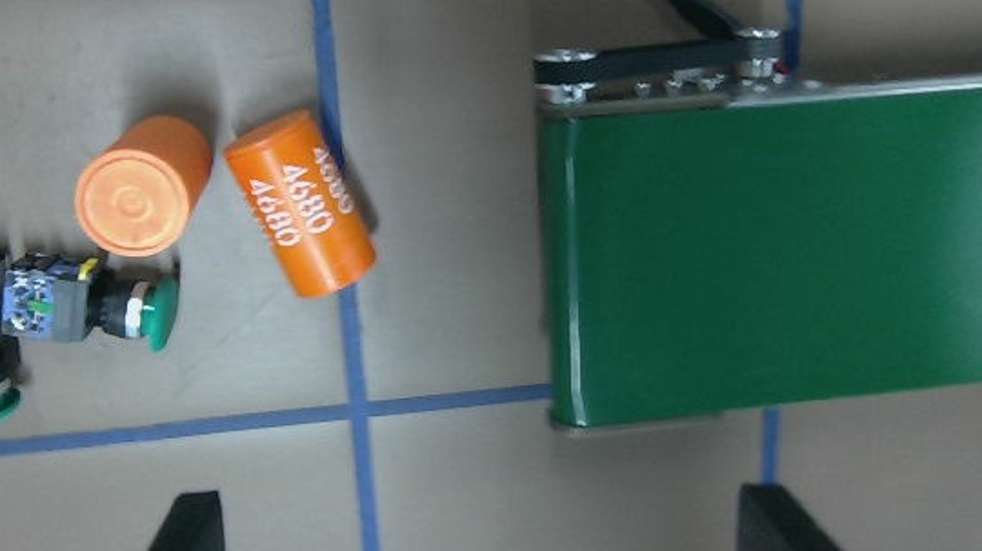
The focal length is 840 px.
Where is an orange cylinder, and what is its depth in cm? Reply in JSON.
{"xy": [284, 166], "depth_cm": 38.0}
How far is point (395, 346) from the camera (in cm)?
46.1
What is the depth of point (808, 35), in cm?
43.9
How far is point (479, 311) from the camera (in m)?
0.460
